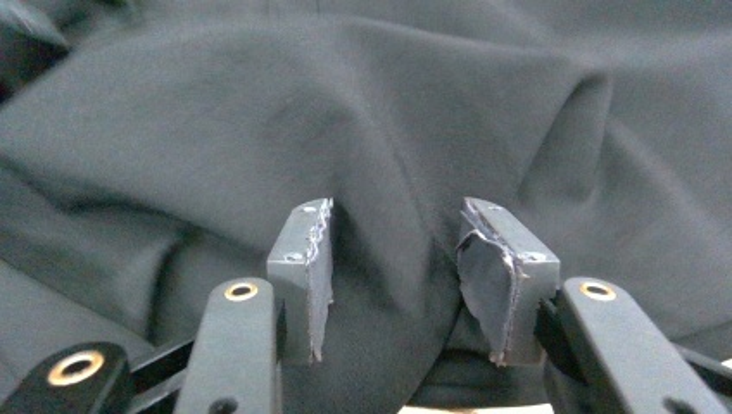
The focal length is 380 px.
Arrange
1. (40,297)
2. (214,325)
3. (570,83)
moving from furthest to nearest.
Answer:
1. (570,83)
2. (40,297)
3. (214,325)

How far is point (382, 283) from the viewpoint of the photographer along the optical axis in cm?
11.1

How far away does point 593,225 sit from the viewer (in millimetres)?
133

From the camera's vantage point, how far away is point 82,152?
0.12m

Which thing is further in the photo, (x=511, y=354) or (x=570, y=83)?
(x=570, y=83)

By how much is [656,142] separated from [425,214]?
10.4cm

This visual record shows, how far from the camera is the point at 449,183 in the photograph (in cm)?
13.3

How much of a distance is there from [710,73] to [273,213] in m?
0.19

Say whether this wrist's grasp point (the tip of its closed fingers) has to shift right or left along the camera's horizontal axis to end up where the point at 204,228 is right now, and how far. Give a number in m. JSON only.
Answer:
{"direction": "left", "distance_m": 0.059}

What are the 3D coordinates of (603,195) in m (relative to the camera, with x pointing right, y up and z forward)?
(0.089, 0.004, 0.140)

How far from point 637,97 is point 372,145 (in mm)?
121

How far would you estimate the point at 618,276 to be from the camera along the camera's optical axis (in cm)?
12.4

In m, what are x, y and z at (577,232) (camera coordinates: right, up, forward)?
(0.074, -0.009, 0.131)

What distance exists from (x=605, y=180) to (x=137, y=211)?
0.17m

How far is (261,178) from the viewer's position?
0.12 meters

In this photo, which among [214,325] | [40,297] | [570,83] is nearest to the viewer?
[214,325]

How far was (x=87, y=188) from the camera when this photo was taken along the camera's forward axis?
0.385 feet

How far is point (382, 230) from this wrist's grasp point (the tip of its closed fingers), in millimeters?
4

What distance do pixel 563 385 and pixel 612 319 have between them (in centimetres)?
1.4

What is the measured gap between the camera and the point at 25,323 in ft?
0.32

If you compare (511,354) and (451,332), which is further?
(451,332)

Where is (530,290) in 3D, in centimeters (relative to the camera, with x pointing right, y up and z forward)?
(3.2, -1.6, 7.2)

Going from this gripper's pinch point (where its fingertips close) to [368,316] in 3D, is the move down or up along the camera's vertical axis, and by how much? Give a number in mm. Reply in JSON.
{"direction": "down", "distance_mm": 26}

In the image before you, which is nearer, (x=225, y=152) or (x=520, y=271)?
(x=520, y=271)

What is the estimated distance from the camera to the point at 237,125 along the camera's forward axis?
5.08 inches

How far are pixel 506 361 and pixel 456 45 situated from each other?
0.390 ft

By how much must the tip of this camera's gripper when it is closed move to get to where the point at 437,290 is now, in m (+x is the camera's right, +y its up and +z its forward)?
(0.013, -0.019, 0.002)
